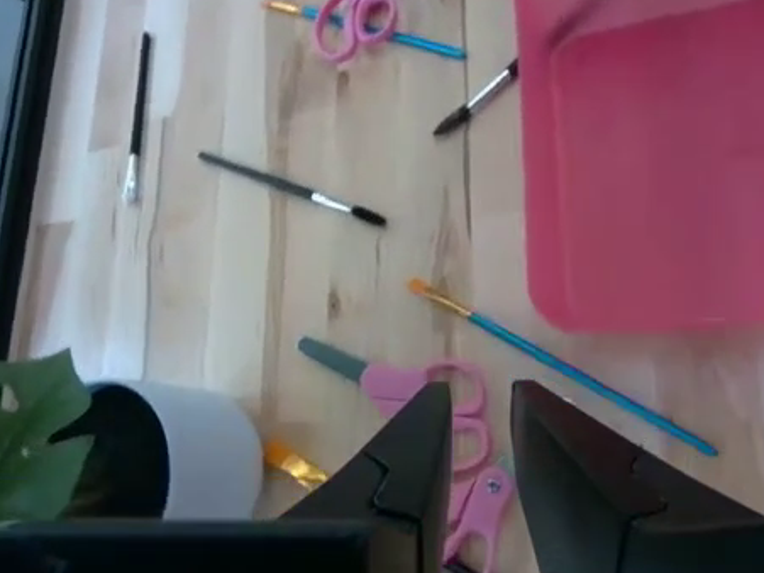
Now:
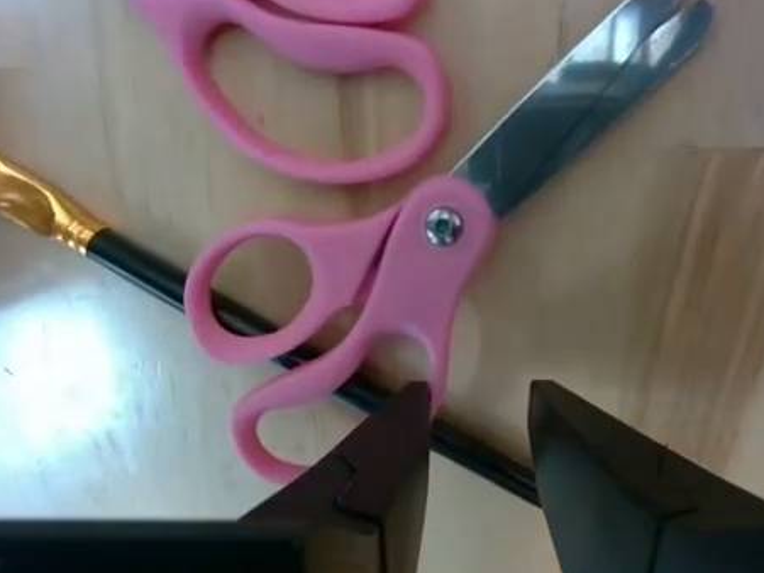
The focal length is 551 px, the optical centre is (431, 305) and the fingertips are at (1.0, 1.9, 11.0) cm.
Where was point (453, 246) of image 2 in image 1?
[497, 493]
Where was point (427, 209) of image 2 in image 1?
[487, 478]
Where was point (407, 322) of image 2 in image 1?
[479, 526]
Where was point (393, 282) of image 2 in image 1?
[474, 508]
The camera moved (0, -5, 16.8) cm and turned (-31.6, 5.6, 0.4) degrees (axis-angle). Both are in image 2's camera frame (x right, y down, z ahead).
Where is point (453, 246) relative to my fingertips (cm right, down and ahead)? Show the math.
Match in image 1: (497, 493)
Lens distortion: small
Corrected for the turn = (497, 493) rotated by (31.6, -5.6, -0.4) degrees = (441, 180)
Shift in y = 180 - 246 = -66 px
Pixels from centre = 180 - 305 = -125 px
Depth = (focal length * move down - pixels from centre * move ahead) / shift = (551 * (-5) - (-125) * 16.8) / (-66) = (-2755 - (-2100)) / (-66) = -655 / (-66) = 9.9 cm
Right of the camera = (x - centre x) * depth / focal length = (453 - 431) * 9.9 / 551 = 0.4 cm
Down from the camera = (y - centre y) * depth / focal length = (246 - 305) * 9.9 / 551 = -1.1 cm
From the fingertips = (right, down, depth) - fingertips = (0.4, -1.1, 9.9) - (1.0, 1.9, 11.0) = (-0.6, -3.0, -1.1) cm
Between the fingers? no
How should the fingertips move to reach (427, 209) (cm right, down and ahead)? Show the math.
Match in image 1: (487, 478)
Lens distortion: too large to triangulate
Depth by eye: about 10.2 cm
Right of the camera = (x - centre x) * depth / focal length = (427 - 431) * 10.2 / 551 = -0.1 cm
Down from the camera = (y - centre y) * depth / focal length = (209 - 305) * 10.2 / 551 = -1.8 cm
From the fingertips = (right, down, depth) - fingertips = (-0.1, -1.8, 10.2) - (1.0, 1.9, 11.0) = (-1.1, -3.7, -0.8) cm
Between the fingers? no
